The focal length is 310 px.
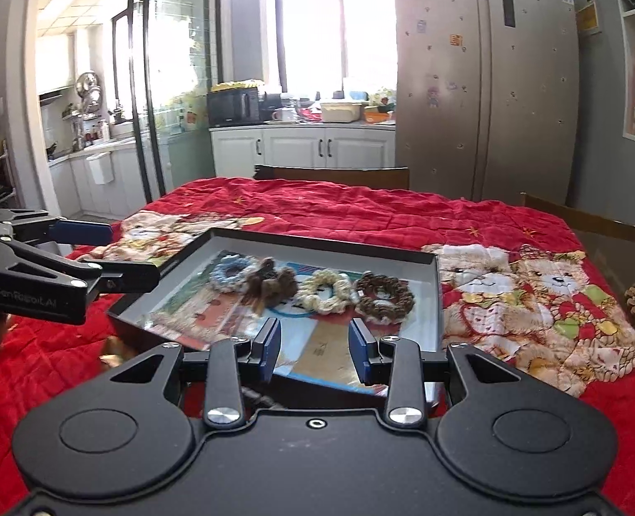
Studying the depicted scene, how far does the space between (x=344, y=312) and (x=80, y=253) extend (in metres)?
0.490

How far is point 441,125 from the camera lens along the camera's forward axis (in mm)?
1243

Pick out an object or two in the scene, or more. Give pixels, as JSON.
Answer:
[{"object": "tray", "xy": [436, 304]}]

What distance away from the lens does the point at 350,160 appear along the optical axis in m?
1.826

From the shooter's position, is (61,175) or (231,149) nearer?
(231,149)

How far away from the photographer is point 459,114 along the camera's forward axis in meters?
1.185

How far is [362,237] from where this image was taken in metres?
0.472

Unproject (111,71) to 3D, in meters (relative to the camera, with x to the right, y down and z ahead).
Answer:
(-2.560, -2.287, 2.688)

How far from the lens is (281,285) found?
32.5 centimetres

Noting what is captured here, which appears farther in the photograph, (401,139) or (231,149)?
(231,149)

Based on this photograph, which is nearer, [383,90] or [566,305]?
[566,305]

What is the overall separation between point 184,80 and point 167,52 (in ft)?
0.896

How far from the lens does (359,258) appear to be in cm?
38.7

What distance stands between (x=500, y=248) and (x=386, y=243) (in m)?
0.188

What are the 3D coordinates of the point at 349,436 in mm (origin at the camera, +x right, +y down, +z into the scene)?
(6, 34, 52)

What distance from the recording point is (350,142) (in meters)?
1.781

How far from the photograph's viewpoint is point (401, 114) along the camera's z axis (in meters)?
1.286

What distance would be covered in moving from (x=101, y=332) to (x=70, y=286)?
264mm
